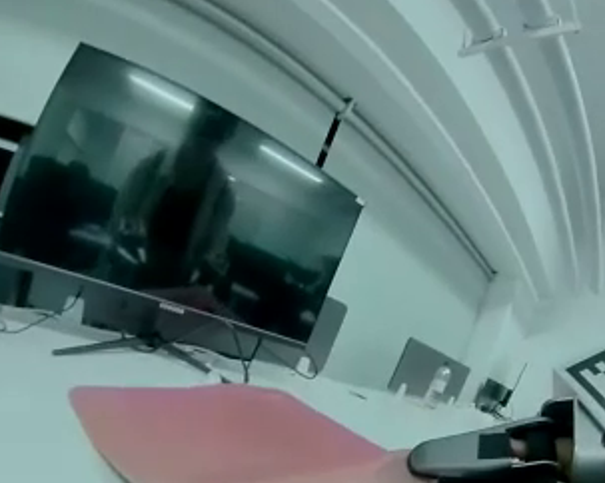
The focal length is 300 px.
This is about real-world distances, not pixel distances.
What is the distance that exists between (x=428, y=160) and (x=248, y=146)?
3.653 feet

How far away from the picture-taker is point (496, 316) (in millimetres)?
2006

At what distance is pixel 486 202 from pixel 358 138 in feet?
2.68

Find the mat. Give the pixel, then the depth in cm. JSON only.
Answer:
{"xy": [226, 436], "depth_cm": 31.0}

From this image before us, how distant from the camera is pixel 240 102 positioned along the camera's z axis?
103.7 centimetres

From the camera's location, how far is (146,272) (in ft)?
1.56

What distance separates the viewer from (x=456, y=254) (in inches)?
72.43

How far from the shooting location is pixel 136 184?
0.47 meters

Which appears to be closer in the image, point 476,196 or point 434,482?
point 434,482

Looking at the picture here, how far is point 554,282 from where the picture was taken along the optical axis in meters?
2.35

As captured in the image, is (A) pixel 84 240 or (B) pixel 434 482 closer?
(B) pixel 434 482

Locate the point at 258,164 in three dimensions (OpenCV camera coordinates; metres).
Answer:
(-0.079, -0.144, 0.578)

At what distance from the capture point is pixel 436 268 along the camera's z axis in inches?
66.93

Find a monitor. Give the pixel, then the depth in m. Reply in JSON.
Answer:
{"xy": [186, 226], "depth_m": 0.510}

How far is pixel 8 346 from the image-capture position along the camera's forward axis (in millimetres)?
302

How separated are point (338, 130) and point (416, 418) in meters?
1.12

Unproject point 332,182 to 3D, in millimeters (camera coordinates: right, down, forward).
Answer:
(63, -126, 666)

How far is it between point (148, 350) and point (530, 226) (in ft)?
7.27

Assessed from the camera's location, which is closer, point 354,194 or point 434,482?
point 434,482
